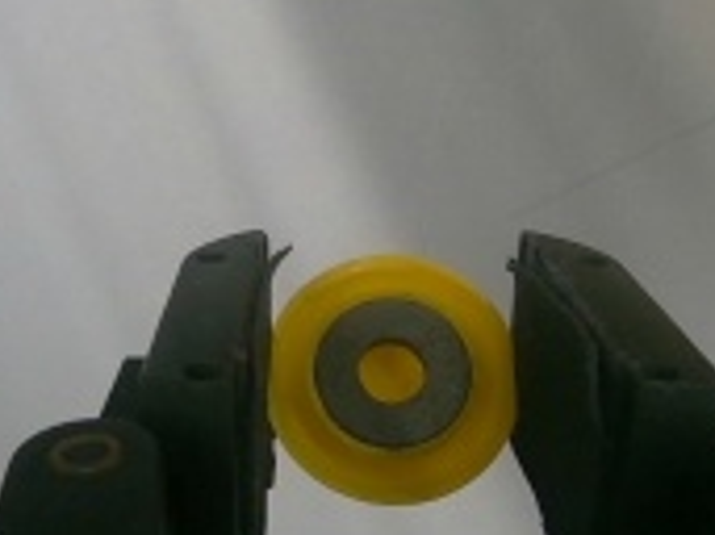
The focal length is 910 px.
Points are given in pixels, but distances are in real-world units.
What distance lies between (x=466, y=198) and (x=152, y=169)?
9.8 cm

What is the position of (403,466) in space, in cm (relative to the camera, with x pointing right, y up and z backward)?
(0.4, -1.9, -8.7)

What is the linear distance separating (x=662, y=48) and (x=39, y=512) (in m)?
0.272

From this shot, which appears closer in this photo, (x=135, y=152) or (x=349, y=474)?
(x=349, y=474)

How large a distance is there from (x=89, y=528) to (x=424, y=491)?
0.117ft

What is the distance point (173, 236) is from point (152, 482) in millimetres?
218

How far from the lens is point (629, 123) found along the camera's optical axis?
0.290 meters

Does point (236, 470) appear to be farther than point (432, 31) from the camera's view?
No

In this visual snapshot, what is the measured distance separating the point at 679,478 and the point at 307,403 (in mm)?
34

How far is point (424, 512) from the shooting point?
0.921 ft

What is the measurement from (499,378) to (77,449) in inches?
1.58

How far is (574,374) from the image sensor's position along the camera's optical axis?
0.267 feet

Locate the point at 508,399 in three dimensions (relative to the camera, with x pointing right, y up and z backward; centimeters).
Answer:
(1.4, -1.3, -8.8)

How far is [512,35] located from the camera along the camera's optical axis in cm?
29.0

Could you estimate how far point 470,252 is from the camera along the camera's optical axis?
0.936ft

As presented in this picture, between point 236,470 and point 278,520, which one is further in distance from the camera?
point 278,520

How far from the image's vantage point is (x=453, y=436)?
8.7cm

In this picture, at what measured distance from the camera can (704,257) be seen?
0.289m

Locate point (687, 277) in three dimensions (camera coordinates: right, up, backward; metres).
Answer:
(0.103, -0.003, -0.288)

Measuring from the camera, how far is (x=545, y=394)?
0.287 ft

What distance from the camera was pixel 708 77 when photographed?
0.292 meters
